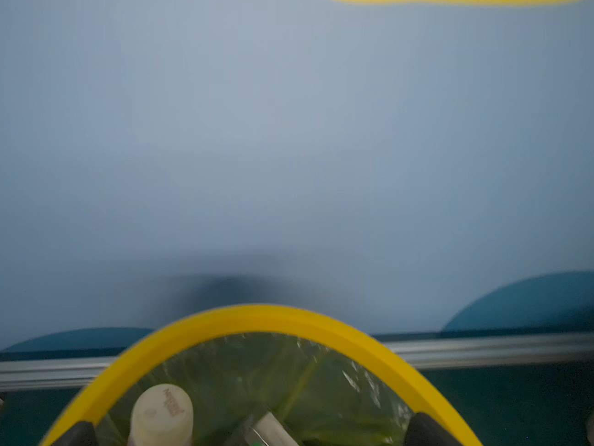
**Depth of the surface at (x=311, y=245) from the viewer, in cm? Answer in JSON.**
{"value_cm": 37.5}

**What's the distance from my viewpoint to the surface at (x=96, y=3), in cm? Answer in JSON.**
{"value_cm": 21.4}

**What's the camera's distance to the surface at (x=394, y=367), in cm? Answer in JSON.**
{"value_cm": 23.0}

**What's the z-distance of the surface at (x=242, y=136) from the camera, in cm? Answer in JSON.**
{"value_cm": 28.9}

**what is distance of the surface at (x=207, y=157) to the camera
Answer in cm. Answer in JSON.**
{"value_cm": 29.3}

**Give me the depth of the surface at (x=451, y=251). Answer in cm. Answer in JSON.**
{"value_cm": 41.3}

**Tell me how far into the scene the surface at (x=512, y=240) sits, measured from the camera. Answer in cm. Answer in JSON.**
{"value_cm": 41.5}

